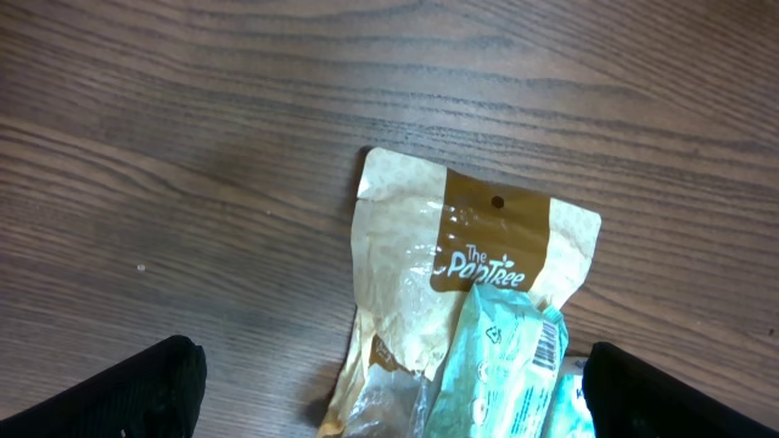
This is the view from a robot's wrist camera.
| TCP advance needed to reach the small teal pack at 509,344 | 3.2 inches. |
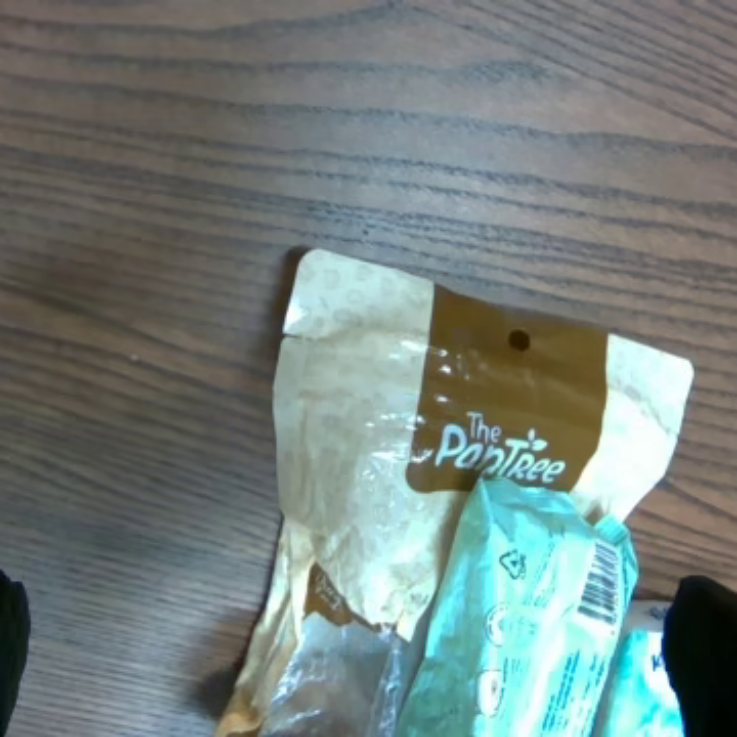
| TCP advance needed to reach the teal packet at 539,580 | 3.2 inches. |
